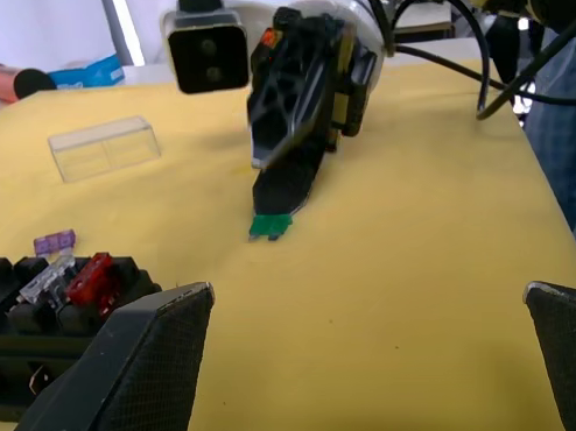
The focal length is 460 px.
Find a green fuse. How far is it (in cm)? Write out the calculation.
Position in the image: (267, 226)
Opposite edges: (251, 227), (287, 227)
Span in the image = 287 - 251 = 36 px
Real span ≈ 1.7 cm
Distance = focal length × real span / span in the image = 460 × 1.7 / 36 = 21.7 cm
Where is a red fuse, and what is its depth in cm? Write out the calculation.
Position in the image: (96, 284)
Opposite edges: (79, 273), (119, 293)
Span in the image = √((119 - 79)² + (293 - 273)²) = 45 px
Real span ≈ 1.4 cm
Distance = focal length × real span / span in the image = 460 × 1.4 / 45 = 14.3 cm
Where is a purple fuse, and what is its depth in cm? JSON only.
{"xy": [60, 241], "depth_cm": 22.9}
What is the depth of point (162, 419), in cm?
7.3
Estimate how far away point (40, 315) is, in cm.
13.6
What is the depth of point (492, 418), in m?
0.116
